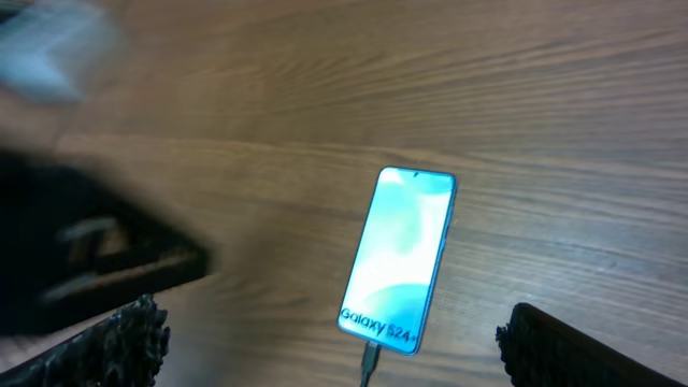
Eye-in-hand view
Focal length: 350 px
range to the phone at pixel column 388, row 296 from gripper tips (meters) ... 0.215
